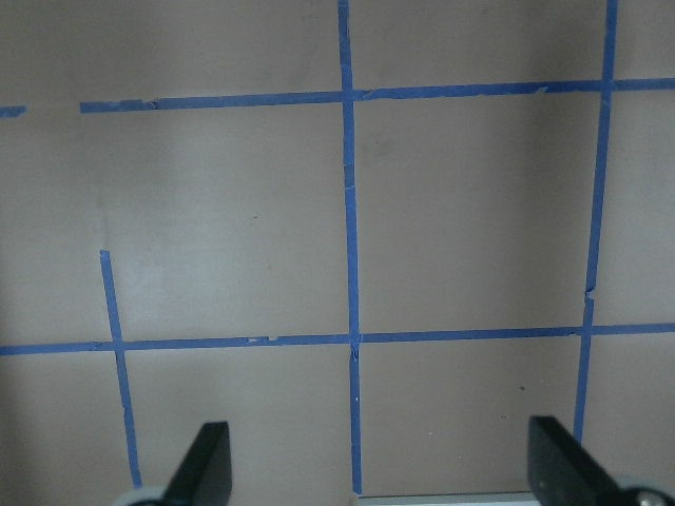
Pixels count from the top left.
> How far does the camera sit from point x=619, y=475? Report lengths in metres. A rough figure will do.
0.56 m
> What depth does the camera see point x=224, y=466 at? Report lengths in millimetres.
139 mm
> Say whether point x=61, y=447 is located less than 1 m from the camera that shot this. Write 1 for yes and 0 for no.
1
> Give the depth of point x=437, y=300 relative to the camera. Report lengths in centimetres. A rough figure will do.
50 cm
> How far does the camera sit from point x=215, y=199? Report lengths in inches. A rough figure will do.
19 in
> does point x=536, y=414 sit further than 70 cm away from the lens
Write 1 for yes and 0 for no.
0
